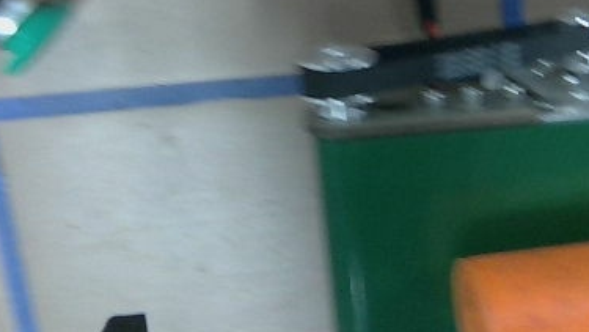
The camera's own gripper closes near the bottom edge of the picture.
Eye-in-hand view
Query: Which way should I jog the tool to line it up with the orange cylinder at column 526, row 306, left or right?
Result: Right.
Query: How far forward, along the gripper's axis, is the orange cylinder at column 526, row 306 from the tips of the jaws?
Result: 3.1 in.
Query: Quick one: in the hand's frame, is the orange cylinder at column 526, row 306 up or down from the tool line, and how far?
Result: Down: 1.2 in.
